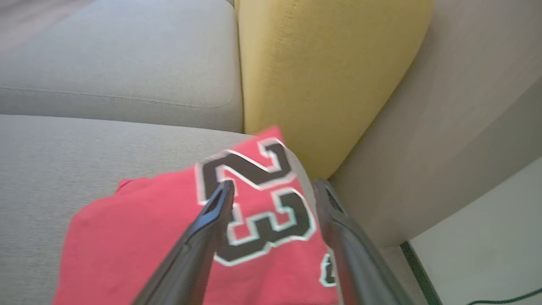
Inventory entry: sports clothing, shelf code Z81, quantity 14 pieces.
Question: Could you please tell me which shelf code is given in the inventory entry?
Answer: Shelf code Z81.

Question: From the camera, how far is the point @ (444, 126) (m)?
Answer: Approximately 0.364 meters.

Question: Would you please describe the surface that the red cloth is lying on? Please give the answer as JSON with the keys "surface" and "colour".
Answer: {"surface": "fabric-covered seat, like that of a sofa", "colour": "grey"}

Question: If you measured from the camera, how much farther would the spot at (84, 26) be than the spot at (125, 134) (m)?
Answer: Approximately 0.240 meters.

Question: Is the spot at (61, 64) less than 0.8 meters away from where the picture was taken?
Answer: Yes.

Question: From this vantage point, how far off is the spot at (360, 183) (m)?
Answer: Approximately 0.554 meters.

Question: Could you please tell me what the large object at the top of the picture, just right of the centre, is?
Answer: It is a yellow padded piece that looks like a cushion or part of a sofa.

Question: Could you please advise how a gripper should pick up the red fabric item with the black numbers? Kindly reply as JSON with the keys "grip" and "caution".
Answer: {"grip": "pinch a fold of the fabric gently between the fingers and lift slowly", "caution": "avoid scraping or pulling at the printed numbers"}

